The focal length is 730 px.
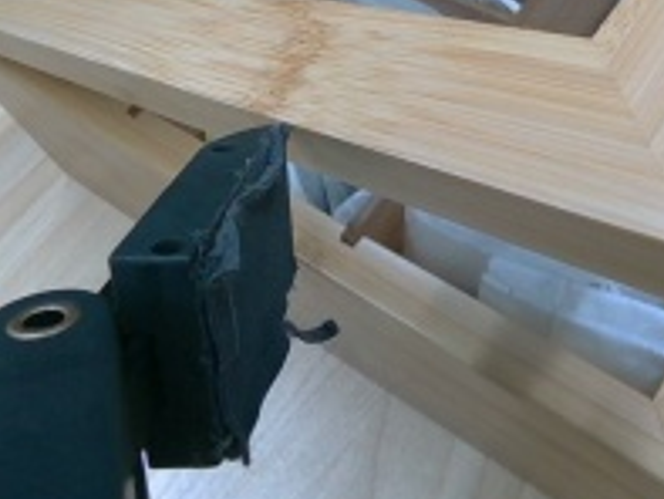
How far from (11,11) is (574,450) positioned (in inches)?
6.80

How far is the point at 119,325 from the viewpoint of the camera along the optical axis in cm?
7.9

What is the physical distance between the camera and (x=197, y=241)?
80 millimetres

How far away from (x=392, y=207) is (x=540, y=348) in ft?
0.150

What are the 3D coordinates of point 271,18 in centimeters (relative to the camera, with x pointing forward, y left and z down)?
(13.7, 1.1, -4.3)

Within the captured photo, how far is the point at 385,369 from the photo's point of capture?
19.4 cm

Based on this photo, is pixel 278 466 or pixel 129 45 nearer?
pixel 129 45

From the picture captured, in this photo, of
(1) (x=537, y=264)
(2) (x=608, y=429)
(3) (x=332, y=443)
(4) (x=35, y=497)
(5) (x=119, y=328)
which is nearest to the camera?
(4) (x=35, y=497)

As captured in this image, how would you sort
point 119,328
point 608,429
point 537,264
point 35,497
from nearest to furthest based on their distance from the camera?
point 35,497 < point 119,328 < point 608,429 < point 537,264

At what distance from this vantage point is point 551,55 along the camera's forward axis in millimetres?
95

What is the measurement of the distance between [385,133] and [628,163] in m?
0.034

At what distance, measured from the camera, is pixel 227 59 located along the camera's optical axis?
0.134 meters

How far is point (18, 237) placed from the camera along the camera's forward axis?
0.276m

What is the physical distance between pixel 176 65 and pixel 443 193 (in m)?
0.072

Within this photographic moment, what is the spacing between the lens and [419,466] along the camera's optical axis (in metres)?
0.204

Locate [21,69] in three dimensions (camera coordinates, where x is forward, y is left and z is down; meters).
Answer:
(0.216, 0.085, -0.051)

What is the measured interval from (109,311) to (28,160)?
239 millimetres

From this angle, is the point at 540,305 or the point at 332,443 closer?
the point at 540,305

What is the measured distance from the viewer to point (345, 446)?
0.212 meters

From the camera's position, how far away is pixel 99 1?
18.1 cm

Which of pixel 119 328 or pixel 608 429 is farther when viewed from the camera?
pixel 608 429

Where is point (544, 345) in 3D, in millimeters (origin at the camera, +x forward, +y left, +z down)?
(135, -40, 18)

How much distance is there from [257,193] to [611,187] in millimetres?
42
